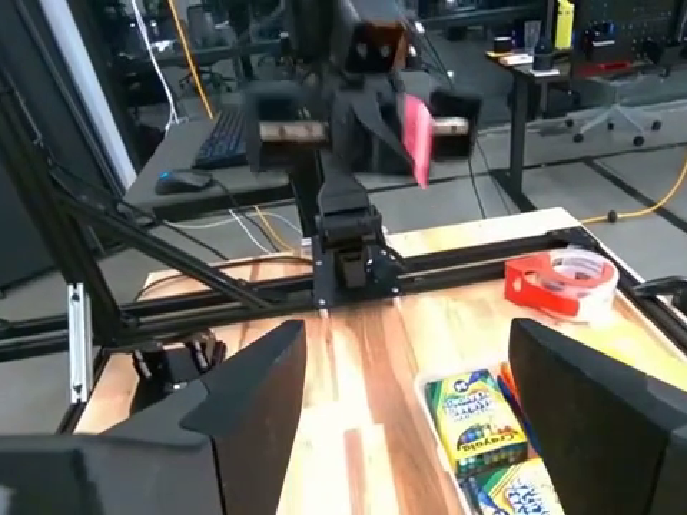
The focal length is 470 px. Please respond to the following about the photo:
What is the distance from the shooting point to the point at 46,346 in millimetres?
688

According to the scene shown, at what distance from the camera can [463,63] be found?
3.360 meters

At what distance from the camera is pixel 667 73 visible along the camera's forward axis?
2074mm

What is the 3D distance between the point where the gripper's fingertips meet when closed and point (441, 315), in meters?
0.548

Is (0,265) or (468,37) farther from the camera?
(468,37)

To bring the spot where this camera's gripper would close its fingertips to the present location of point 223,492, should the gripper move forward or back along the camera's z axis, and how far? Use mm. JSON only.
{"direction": "back", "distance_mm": 47}

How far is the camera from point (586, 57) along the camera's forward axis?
2011mm

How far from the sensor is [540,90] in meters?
3.408

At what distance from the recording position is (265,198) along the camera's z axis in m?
0.991

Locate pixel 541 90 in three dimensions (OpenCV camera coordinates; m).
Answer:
(1.502, -1.261, 3.407)

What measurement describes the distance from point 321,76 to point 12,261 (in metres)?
2.864

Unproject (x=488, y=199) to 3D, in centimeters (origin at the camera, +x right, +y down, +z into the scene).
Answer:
(86.2, -34.2, 269.4)

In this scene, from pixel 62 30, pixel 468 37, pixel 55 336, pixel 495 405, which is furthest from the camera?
pixel 468 37

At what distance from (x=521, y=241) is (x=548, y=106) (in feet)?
10.564

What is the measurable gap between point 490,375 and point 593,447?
451 millimetres

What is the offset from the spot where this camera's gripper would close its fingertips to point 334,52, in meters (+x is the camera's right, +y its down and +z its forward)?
(-0.024, -0.182, 0.261)

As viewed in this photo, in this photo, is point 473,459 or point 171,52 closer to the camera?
point 473,459

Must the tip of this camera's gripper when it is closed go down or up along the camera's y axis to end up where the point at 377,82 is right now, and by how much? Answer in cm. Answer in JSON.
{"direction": "up", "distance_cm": 15.6}

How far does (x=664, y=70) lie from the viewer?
2.026m

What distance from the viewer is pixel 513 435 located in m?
0.429

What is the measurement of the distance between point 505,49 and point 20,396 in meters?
2.839

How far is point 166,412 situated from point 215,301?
67.7 centimetres

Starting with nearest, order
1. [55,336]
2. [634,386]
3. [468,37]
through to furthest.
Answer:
1. [634,386]
2. [55,336]
3. [468,37]

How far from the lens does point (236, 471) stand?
2.57 inches

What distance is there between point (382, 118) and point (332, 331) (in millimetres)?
374

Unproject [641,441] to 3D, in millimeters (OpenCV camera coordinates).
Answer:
(41, 25, 60)
